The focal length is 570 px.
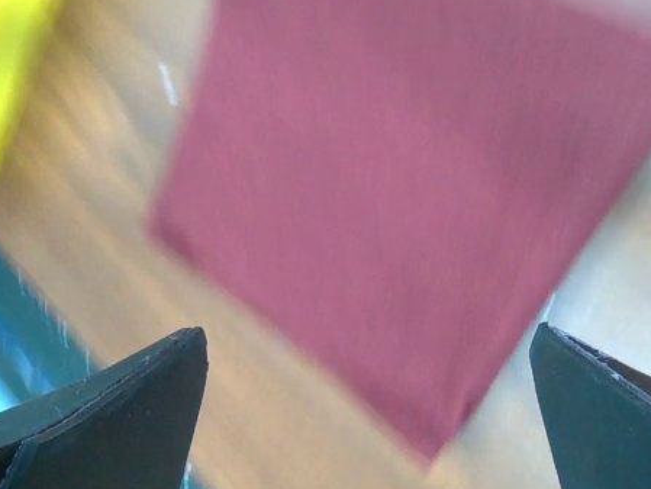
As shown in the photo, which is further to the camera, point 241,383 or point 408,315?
point 241,383

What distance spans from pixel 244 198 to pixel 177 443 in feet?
0.81

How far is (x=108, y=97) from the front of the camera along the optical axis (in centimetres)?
41.2

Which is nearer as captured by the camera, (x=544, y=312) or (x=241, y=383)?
(x=544, y=312)

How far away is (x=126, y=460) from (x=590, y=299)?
0.766ft

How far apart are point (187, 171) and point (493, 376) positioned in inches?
9.14

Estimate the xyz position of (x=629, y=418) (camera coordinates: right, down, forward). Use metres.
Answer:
(0.051, 0.029, 0.089)

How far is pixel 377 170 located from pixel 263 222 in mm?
86

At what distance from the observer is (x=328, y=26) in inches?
12.40

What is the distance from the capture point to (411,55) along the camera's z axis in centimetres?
29.4

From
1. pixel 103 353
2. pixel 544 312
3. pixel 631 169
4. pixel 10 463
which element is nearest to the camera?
pixel 10 463

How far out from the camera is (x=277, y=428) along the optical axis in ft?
1.26

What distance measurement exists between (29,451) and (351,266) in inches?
10.26

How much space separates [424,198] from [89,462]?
0.780ft

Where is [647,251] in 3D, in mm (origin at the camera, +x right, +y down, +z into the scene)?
(149, 3, 252)

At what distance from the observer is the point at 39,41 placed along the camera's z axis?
0.44 m

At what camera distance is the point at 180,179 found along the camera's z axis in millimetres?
389

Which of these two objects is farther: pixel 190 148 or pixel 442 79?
pixel 190 148

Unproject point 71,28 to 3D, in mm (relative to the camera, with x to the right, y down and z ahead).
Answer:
(-176, -150, 417)

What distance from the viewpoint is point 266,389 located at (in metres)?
0.38

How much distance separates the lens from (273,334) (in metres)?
0.37

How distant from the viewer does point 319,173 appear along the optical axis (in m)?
0.33

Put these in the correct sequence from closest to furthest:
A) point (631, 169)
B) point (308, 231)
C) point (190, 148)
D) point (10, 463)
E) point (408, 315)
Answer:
point (10, 463)
point (631, 169)
point (408, 315)
point (308, 231)
point (190, 148)
